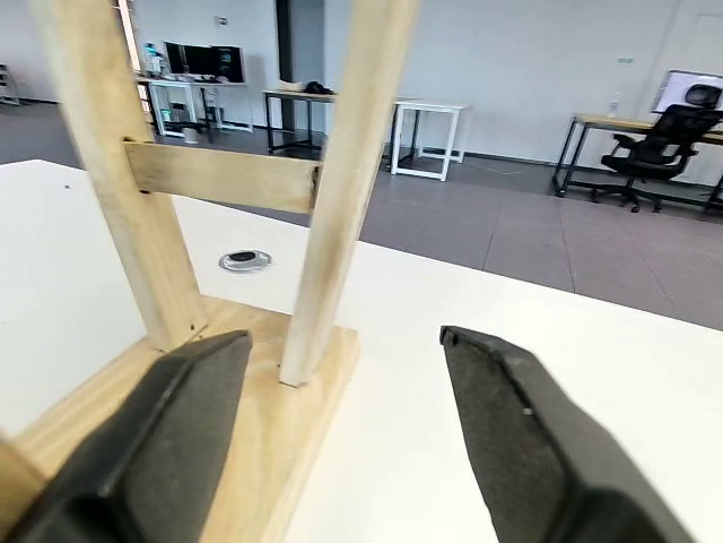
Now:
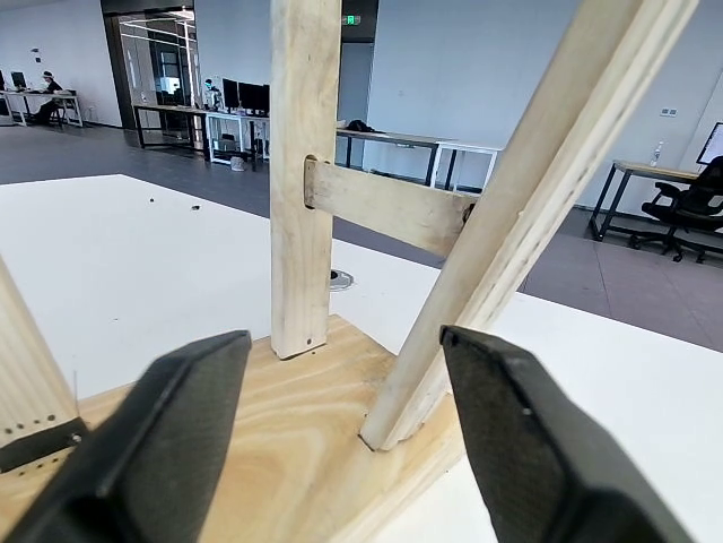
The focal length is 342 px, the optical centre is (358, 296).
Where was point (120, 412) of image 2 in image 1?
on the gripper
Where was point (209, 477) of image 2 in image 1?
on the gripper
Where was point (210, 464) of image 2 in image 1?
on the gripper
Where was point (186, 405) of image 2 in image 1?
on the gripper
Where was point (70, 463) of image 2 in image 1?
on the gripper
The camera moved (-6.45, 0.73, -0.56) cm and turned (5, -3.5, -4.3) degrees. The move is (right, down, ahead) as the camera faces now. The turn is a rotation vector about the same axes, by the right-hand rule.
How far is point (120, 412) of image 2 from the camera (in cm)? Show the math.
Same point in image 1: it moves with the camera, so can't triangulate
Depth ≈ 6.0 cm
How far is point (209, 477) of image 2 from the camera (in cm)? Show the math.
Same point in image 1: it moves with the camera, so can't triangulate
Depth ≈ 7.5 cm
